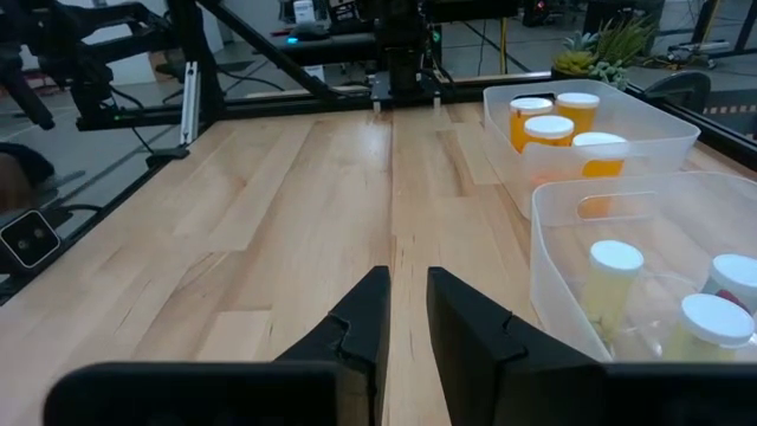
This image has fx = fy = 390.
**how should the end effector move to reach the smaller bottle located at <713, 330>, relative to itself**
13.8 centimetres to the right; 5.0 centimetres down; 4.3 centimetres forward

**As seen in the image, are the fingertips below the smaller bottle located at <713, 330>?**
no

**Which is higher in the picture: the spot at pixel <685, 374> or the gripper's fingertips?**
the gripper's fingertips

